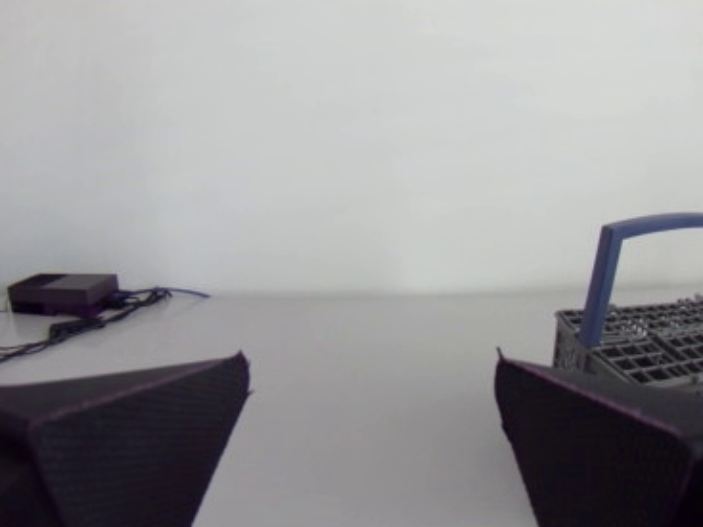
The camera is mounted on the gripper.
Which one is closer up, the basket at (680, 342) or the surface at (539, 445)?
the surface at (539, 445)
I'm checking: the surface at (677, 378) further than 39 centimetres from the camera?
no
